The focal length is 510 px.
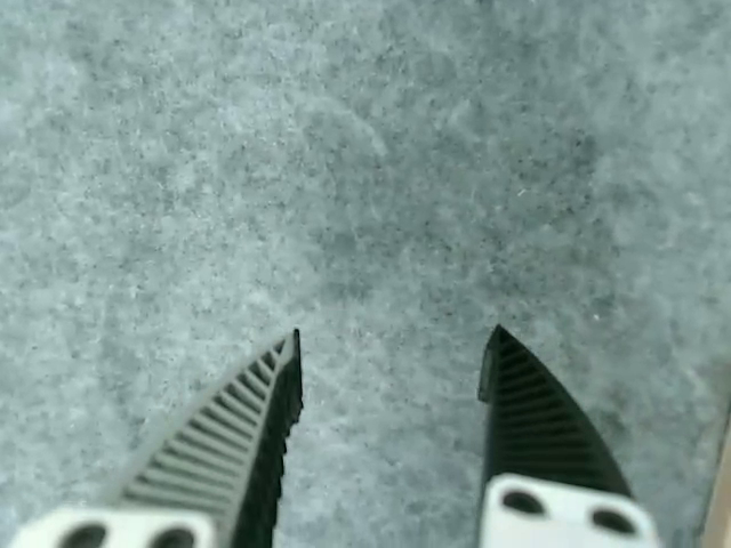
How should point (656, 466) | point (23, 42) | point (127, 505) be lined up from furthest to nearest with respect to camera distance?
point (656, 466) > point (23, 42) > point (127, 505)

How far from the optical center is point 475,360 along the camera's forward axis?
0.511 feet

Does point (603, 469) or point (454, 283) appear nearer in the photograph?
point (603, 469)

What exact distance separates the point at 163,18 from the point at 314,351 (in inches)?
3.97

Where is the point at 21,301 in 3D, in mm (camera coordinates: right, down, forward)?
(-99, 9, 149)

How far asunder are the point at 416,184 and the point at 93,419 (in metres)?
0.119

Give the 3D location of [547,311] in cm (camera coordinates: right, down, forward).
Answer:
(5.5, 1.2, 15.4)

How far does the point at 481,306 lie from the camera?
153 millimetres

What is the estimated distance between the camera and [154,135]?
143mm

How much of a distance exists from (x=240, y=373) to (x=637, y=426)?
126mm

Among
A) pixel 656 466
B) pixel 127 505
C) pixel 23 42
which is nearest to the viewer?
pixel 127 505

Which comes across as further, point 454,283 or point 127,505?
point 454,283

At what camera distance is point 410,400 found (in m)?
0.157

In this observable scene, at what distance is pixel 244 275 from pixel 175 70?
0.194 feet

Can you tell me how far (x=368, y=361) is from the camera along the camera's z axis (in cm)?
15.5

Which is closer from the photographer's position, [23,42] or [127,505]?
[127,505]

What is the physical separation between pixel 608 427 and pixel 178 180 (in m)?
0.148

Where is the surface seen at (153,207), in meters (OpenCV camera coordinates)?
(-0.059, -0.018, 0.146)

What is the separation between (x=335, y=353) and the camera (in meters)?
0.154

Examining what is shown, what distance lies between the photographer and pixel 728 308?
15.6cm

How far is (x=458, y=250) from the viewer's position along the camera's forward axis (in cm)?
15.0

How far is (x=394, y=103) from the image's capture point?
0.472 ft

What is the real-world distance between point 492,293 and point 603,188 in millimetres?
43
